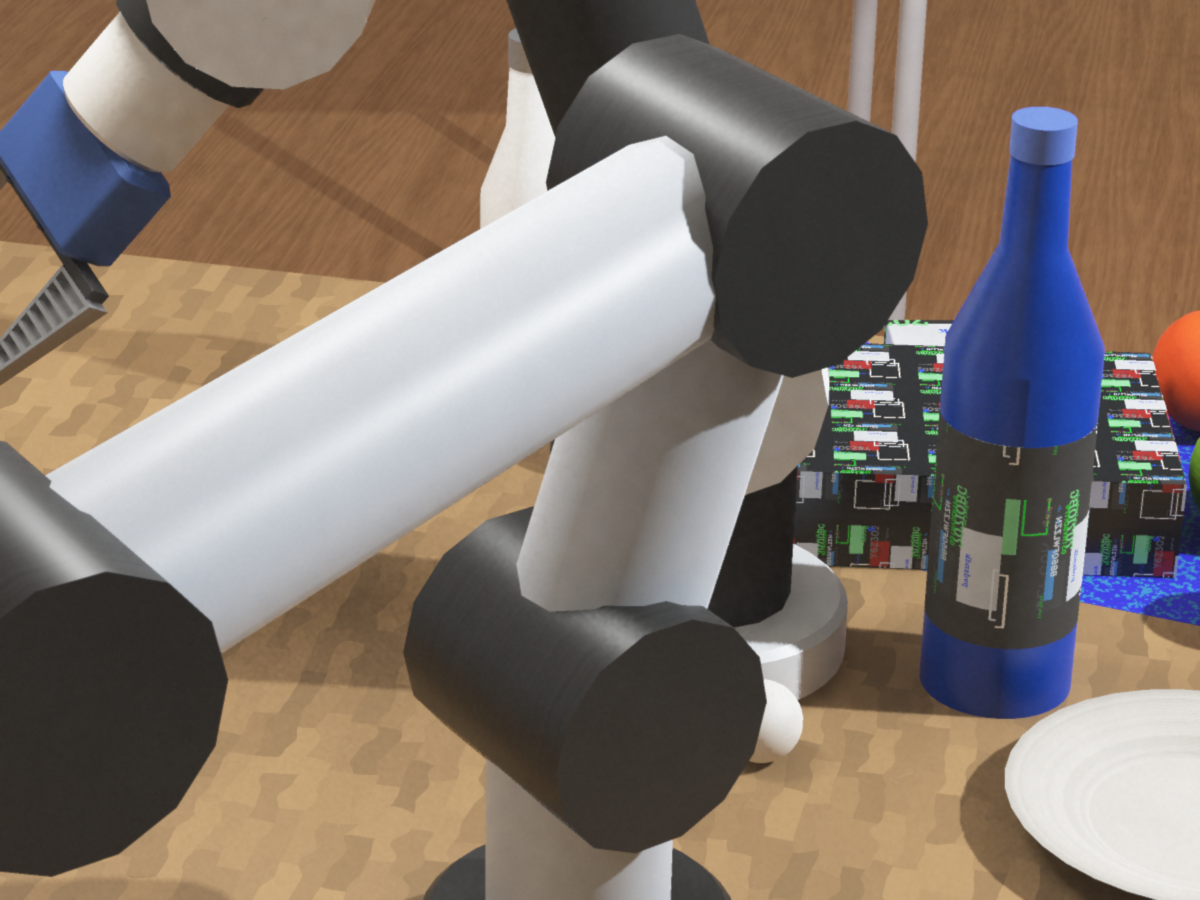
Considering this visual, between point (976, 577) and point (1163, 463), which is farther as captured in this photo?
point (1163, 463)

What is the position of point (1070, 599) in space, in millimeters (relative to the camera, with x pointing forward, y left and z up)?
(1582, -230, -73)

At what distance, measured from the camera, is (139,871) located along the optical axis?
4.804ft

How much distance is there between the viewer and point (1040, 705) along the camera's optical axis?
159.8 centimetres

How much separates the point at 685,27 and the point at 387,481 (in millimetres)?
450

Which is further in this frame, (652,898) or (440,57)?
(440,57)

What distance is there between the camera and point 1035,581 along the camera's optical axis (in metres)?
1.562

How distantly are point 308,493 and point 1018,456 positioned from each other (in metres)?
0.546

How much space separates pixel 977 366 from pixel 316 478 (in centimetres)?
52.4

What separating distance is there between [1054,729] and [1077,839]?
86mm

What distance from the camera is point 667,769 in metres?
1.300

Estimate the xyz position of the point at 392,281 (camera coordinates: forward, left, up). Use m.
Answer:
(1.161, 0.074, 0.060)

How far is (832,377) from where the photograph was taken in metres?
1.804

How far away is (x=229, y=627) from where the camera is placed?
1058mm

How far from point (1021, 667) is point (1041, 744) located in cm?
5.1

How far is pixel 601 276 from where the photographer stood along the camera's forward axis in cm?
117.3

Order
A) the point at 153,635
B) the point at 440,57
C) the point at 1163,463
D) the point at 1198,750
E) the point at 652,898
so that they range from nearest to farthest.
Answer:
the point at 153,635 < the point at 652,898 < the point at 1198,750 < the point at 1163,463 < the point at 440,57

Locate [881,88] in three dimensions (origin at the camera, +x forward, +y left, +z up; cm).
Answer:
(423.4, -36.8, 47.2)

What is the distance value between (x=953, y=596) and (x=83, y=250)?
45.2 cm

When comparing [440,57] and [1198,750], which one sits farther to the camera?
[440,57]

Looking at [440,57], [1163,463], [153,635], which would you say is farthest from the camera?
[440,57]

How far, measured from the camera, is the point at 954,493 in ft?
5.107

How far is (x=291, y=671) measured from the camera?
1622 millimetres
